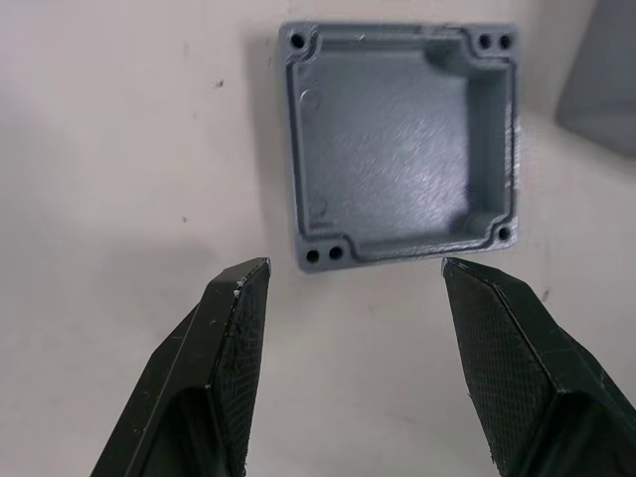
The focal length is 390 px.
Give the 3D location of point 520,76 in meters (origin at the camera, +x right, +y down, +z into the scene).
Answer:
(0.076, -0.061, 0.146)

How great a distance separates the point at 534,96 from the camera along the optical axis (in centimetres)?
15.0

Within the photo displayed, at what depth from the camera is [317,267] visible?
0.403 feet

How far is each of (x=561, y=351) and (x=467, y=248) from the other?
7.7 cm

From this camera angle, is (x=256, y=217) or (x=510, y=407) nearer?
(x=510, y=407)

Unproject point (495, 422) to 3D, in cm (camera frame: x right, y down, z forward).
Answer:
(3.3, 3.5, 7.2)

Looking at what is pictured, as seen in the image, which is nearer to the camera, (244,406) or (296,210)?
(244,406)

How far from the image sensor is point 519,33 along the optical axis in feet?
0.470

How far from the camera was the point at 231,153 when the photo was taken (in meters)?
0.136

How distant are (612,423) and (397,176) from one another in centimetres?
10.1

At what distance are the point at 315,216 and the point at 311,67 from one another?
0.048 metres

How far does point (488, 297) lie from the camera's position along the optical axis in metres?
0.076

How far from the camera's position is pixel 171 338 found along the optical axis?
6.7 centimetres

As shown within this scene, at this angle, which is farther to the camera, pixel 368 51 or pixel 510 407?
pixel 368 51

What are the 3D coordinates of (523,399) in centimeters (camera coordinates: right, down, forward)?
(3.3, 2.6, 6.3)

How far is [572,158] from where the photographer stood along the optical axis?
158 millimetres

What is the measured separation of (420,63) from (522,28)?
0.148 feet

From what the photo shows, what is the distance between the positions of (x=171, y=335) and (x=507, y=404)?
0.060 meters

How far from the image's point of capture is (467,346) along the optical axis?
0.086m

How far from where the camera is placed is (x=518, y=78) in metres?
0.134

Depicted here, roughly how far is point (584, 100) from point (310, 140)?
0.111 m
